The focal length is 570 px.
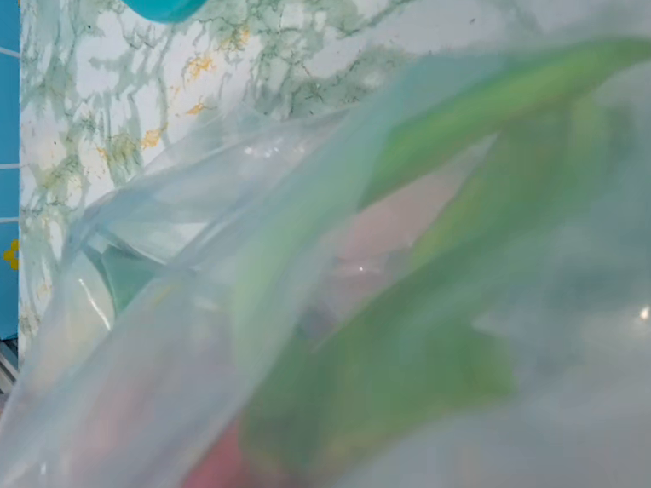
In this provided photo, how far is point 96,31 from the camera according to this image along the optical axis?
394 mm

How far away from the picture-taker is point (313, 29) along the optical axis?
0.826 ft

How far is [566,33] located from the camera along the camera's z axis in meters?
0.178

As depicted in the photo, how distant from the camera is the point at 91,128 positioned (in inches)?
15.99

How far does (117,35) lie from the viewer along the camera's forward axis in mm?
376

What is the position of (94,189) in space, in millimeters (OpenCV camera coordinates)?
(-166, -38, 408)

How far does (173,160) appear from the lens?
33.1cm

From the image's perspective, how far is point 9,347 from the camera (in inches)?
24.60

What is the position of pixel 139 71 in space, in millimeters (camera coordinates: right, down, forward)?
(-118, -104, 359)

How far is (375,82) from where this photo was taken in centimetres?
23.0

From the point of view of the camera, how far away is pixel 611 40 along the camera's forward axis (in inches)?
6.65

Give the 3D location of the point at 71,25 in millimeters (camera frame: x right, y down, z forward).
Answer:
(-191, -155, 421)
